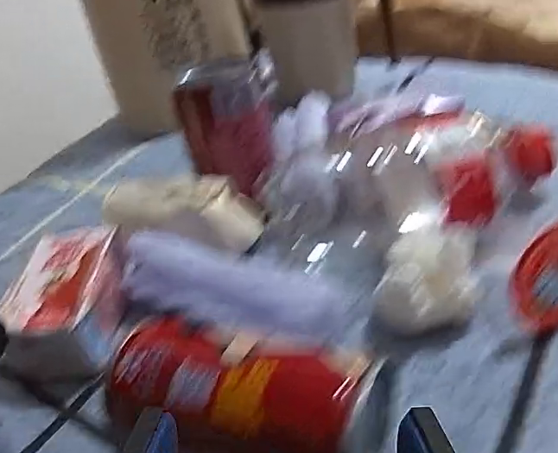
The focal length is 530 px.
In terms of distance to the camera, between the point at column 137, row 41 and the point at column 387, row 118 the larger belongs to the point at column 137, row 41.
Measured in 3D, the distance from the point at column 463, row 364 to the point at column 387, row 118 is 13.4cm.
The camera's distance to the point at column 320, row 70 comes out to 42.5cm.
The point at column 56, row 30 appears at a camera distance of 123.9cm.
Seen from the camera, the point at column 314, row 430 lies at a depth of 12.7cm.
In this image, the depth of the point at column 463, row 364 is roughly 18.6cm.
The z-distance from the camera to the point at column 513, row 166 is 26.8cm.
